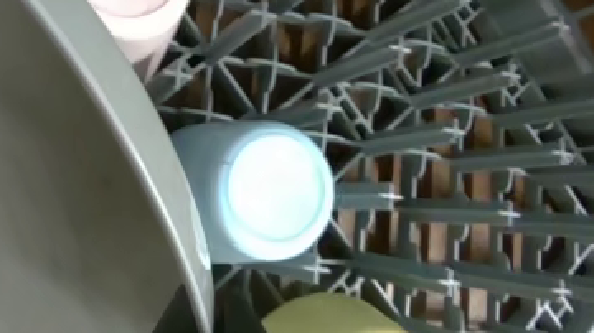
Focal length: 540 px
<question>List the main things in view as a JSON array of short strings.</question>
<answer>["light-blue cup", "grey rack with prongs", "pale pink round object", "yellow-green rounded object", "large grey curved object"]</answer>
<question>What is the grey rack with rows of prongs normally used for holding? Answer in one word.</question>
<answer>Dishes</answer>
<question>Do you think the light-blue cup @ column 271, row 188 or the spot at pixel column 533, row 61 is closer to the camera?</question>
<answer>light-blue cup @ column 271, row 188</answer>
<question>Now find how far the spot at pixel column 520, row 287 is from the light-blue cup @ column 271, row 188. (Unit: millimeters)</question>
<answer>190</answer>
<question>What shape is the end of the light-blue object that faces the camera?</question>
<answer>Round, like a circle</answer>
